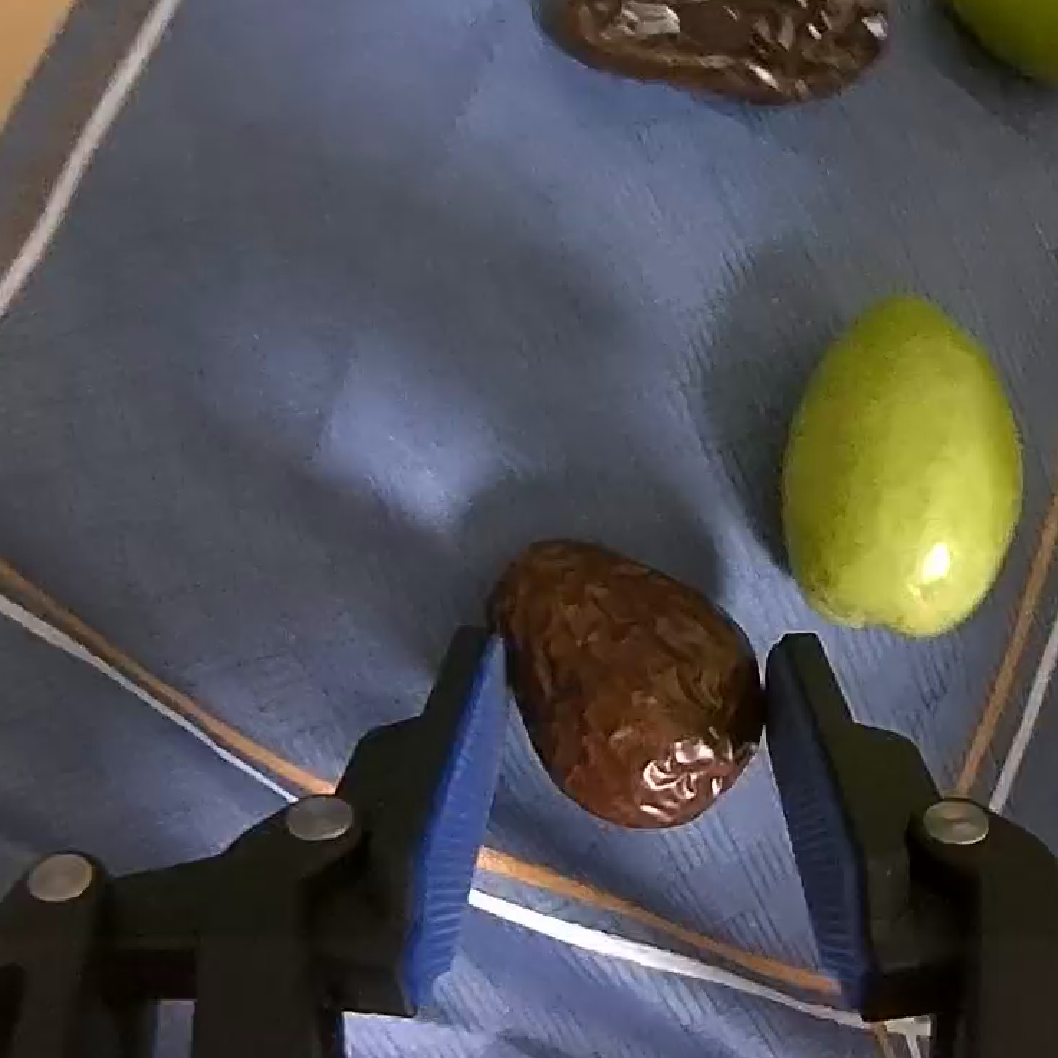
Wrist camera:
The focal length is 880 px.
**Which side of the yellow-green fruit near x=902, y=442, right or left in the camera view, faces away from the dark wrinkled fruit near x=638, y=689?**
Right.

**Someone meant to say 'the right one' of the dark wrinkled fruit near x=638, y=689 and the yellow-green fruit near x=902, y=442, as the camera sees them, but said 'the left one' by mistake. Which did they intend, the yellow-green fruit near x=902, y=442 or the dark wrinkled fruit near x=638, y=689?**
The yellow-green fruit.

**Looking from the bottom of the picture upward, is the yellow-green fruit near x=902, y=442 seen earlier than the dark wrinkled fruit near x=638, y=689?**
No.

